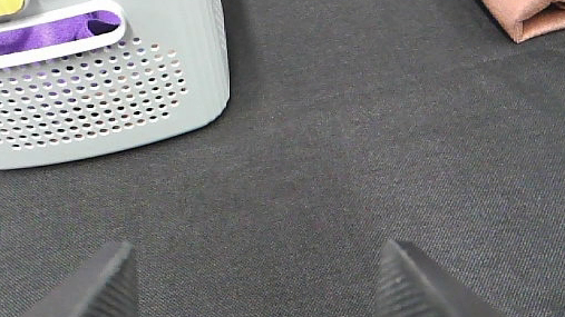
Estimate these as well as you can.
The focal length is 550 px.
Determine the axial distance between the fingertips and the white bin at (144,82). Approx. 0.310 metres
